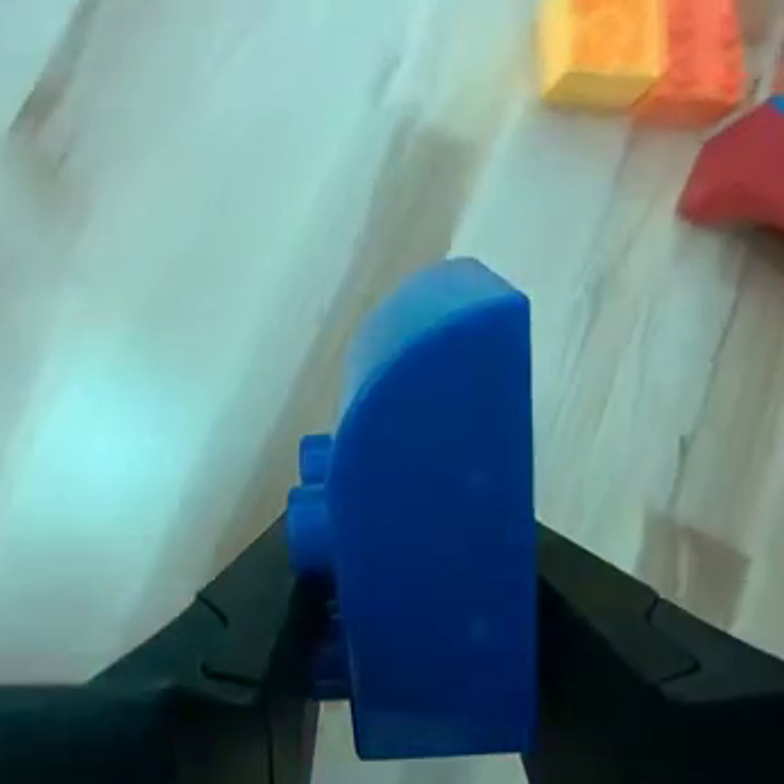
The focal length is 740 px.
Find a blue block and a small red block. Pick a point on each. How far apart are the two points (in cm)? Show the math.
Blue block: at (411, 506), depth ≈ 7.4 cm
Small red block: at (780, 180), depth ≈ 21.8 cm
Offset in the image plane ≈ 15.0 cm
Depth offset = 21.8 - 7.4 = 14.4 cm
Total distance = sqrt(offset in the image plane^2 + depth offset^2) = sqrt(15.0^2 + 14.4^2) = 20.8 cm
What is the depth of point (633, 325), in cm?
23.7
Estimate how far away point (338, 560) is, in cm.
7.6
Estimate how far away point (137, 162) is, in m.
0.21
